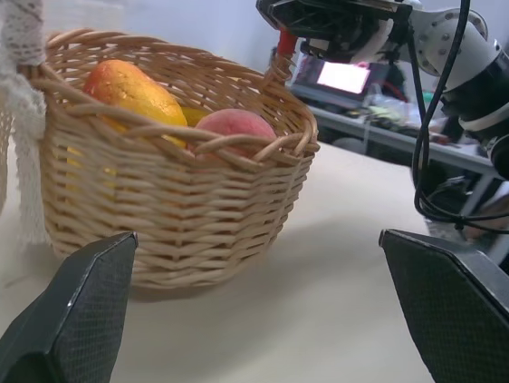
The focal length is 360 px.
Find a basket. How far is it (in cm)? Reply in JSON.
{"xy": [207, 206], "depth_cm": 19.2}
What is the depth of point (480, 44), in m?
0.303
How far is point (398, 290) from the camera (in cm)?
9.4
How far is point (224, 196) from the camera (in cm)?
19.1
